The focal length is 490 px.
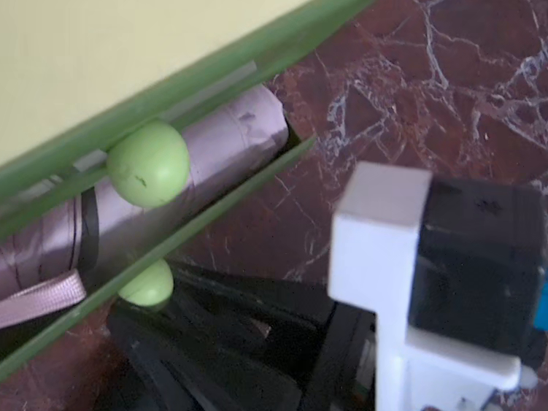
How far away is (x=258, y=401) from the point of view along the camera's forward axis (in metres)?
0.17

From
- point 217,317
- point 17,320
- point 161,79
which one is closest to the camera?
point 161,79

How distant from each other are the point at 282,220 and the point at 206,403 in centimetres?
20.6

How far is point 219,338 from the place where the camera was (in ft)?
0.76

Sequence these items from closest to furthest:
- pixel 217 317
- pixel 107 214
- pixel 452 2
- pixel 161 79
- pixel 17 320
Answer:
pixel 161 79 → pixel 17 320 → pixel 107 214 → pixel 217 317 → pixel 452 2

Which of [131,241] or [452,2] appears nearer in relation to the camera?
[131,241]

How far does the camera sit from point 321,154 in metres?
0.41

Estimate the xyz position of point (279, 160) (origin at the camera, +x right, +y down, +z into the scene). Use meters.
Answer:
(0.000, -0.019, 0.230)

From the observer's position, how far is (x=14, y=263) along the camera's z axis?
16.3 cm

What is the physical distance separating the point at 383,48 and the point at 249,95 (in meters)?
0.30

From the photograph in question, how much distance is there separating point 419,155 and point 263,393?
0.34 m

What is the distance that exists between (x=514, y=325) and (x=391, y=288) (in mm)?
26

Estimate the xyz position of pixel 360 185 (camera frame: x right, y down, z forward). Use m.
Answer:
(0.022, -0.006, 0.143)

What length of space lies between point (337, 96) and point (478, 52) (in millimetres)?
188

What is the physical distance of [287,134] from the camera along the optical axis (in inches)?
9.42

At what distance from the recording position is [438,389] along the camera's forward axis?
0.526 feet

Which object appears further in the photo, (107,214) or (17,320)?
(107,214)

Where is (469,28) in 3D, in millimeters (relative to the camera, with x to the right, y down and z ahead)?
(189, -169, 545)

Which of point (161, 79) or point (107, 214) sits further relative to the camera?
point (107, 214)

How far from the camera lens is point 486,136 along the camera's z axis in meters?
0.52

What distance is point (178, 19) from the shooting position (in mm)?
109

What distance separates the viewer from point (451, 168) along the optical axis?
1.587ft

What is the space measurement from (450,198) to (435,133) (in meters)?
0.37
